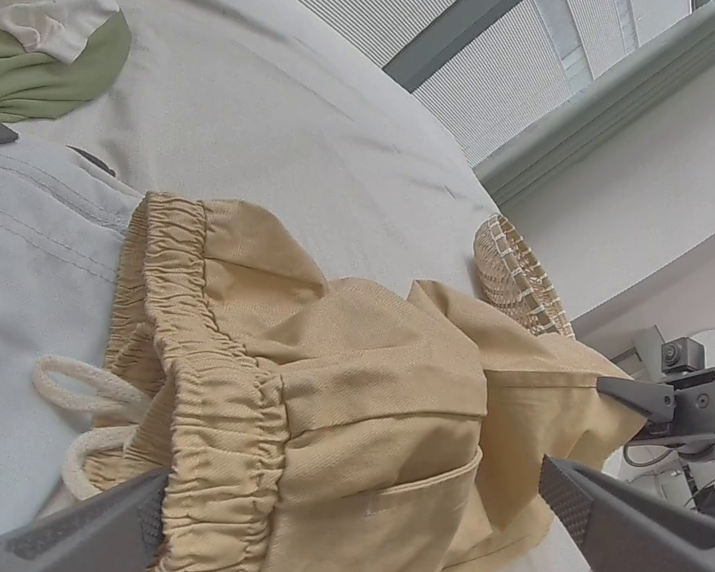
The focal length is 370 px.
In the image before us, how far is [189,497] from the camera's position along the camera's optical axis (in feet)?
0.255

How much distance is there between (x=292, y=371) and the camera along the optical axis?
104mm

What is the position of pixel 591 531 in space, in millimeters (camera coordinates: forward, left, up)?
(67, -53, -56)

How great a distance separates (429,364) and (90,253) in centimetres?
15.4

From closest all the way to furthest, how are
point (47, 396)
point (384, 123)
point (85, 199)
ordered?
point (47, 396) < point (85, 199) < point (384, 123)

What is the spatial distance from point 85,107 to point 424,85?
1.452 meters

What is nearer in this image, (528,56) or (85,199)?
(85,199)

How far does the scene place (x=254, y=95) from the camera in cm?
36.8

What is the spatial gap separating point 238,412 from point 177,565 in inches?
1.63

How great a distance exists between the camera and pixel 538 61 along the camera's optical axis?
1.388 metres

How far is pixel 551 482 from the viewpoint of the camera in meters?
0.090

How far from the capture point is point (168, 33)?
0.996 ft

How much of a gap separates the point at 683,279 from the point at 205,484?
2.912 meters

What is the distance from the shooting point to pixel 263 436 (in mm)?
92

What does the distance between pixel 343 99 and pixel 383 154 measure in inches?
4.89

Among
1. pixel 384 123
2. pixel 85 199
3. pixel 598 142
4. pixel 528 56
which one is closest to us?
pixel 85 199

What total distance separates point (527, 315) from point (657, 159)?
1.883 m

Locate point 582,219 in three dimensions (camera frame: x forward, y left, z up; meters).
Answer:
(1.845, -1.233, 0.363)

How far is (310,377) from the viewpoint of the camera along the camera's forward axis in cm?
10.3

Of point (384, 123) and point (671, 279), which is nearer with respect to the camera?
point (384, 123)

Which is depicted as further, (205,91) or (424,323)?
(205,91)

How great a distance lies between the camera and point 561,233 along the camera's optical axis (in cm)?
191.0

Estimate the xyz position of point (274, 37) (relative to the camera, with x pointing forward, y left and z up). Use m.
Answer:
(0.501, 0.127, 0.381)
